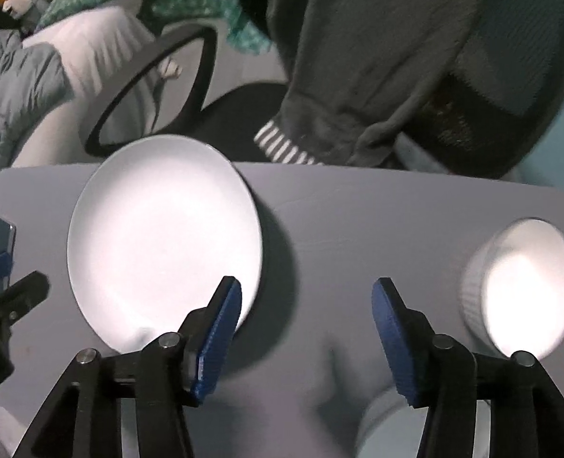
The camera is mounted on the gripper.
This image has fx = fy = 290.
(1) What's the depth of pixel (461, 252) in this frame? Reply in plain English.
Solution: In this image, the depth of pixel (461, 252) is roughly 0.224m.
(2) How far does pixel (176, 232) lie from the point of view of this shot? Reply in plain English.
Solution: The depth at pixel (176, 232) is 0.249m.
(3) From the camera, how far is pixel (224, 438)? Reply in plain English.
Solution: The distance from the camera to pixel (224, 438) is 0.223m.
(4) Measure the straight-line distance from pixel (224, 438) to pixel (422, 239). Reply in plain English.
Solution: The distance from pixel (224, 438) to pixel (422, 239) is 0.255m.
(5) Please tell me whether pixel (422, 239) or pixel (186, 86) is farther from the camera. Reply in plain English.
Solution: Of pixel (422, 239) and pixel (186, 86), the one farther from the camera is pixel (186, 86).
